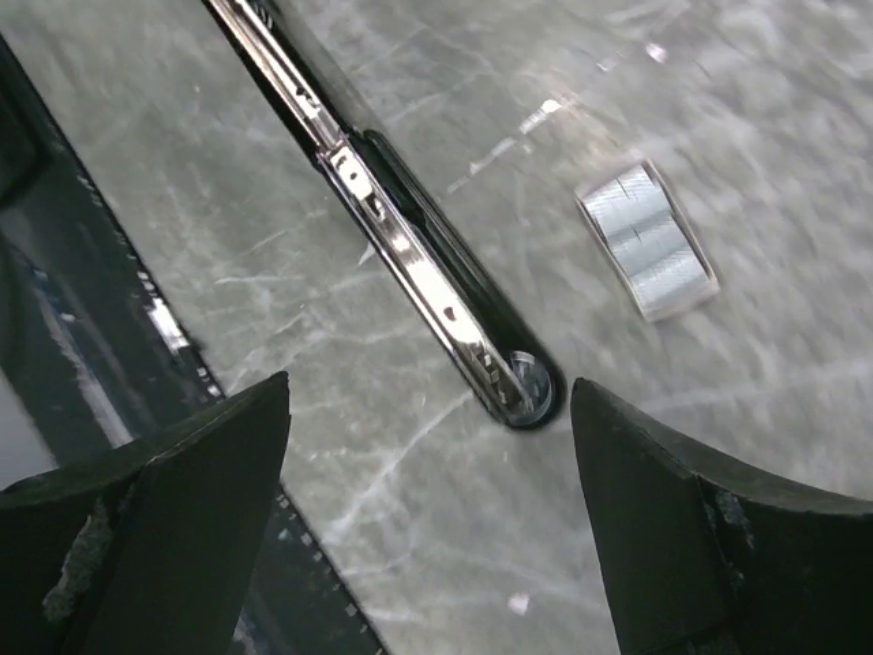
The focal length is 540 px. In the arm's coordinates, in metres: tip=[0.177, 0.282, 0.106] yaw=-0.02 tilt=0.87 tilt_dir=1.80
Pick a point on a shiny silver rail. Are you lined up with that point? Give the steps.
Shiny silver rail: pixel (392, 235)
Going straight down, the gripper lands at: (490, 361)
Offset right in the image ≈ -0.039 m
Offset up in the image ≈ 0.052 m
Image right, in the arm's axes = (cos(yaw), sin(yaw)) = (cos(-0.02), sin(-0.02)) = (1.000, -0.020)
Image up, in the arm's axes = (-sin(yaw), cos(yaw)) = (0.020, 1.000)
Move = offset right × image right + offset up × image up = -0.039 × (1.000, -0.020) + 0.052 × (0.020, 1.000) = (-0.038, 0.053) m
Goal = tip + move = (0.177, 0.282) + (-0.038, 0.053) = (0.139, 0.335) m
Distance to move = √((-0.038)² + 0.053²) = 0.065 m
Lined up (within 0.02 m)? 0.065 ≥ 0.02, so no
